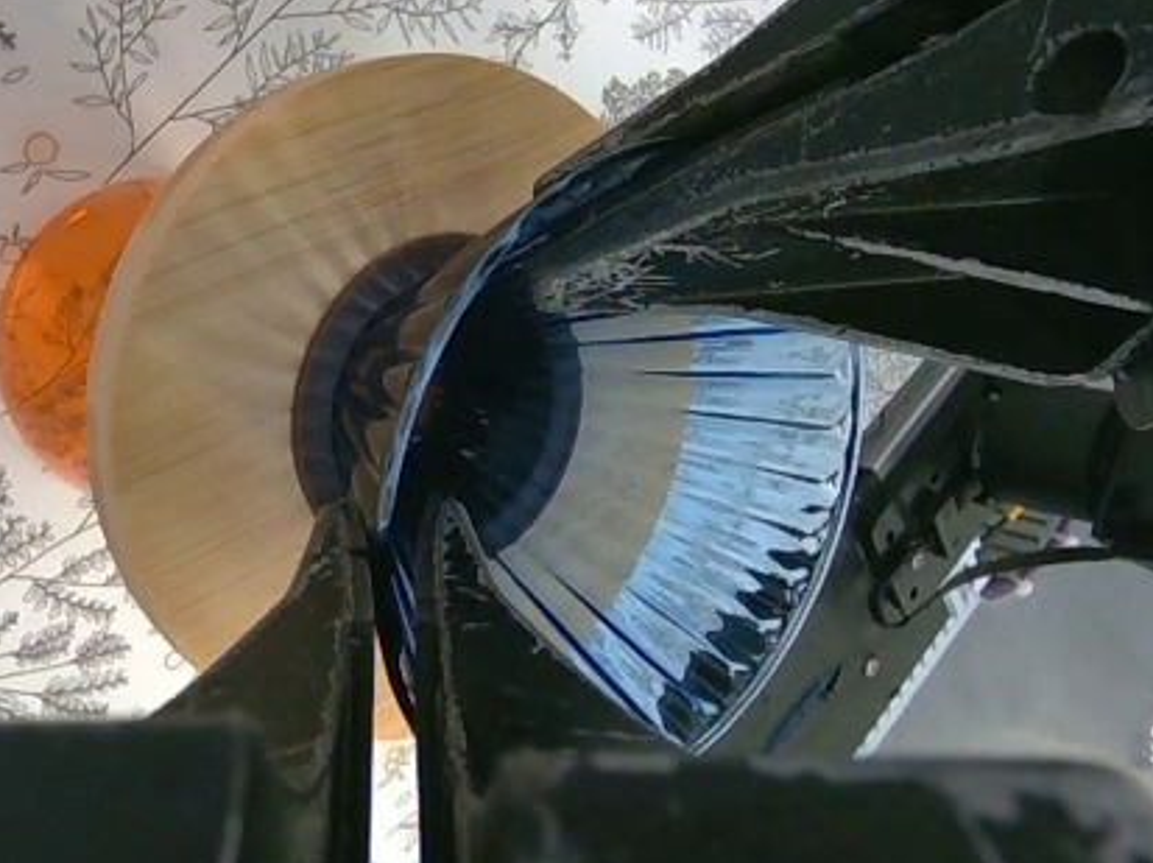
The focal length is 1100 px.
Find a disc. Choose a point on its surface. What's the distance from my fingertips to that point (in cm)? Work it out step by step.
Where the fingertips would meet: pixel (401, 533), depth ≈ 14.9 cm
Disc: pixel (378, 155), depth ≈ 17.4 cm
Ahead = object depth − fingertip depth = 17.4 − 14.9 = 2.5 cm
Right of the fingertips ≈ -0.4 cm
Down from the fingertips ≈ -5.7 cm
Straight-line distance = √(ahead² + right² + down²) = √(2.5² + (-0.4)² + (-5.7)²) = 6.2 cm
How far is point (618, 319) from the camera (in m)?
0.202
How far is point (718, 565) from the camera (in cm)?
20.7
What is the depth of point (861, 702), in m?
0.521
